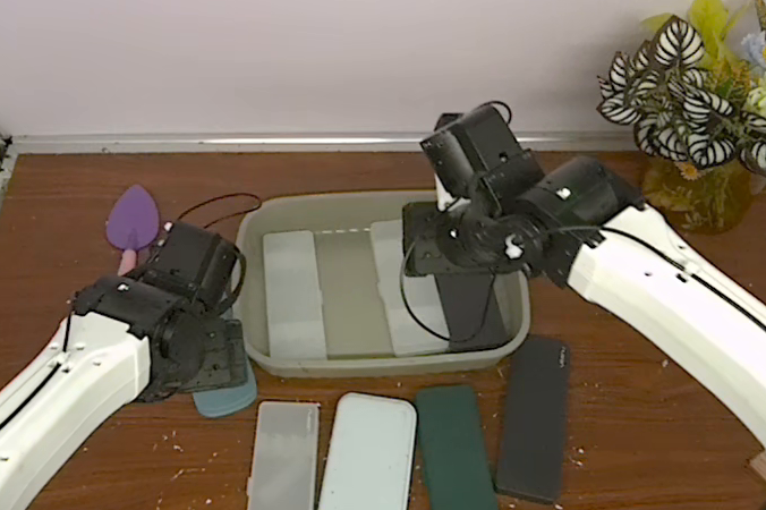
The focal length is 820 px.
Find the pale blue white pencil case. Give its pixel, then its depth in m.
(369, 465), 0.888 m
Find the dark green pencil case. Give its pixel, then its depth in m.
(456, 450), 0.902 m
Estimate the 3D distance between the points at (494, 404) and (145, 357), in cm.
50.7
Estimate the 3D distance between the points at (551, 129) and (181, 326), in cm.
82.2
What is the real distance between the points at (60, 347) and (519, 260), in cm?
32.4
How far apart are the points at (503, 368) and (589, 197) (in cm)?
46.5
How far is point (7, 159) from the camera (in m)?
1.258
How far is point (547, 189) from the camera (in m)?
0.569
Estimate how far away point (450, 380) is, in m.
0.983
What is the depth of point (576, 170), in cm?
58.5
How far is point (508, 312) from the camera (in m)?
1.027
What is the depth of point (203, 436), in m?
0.943
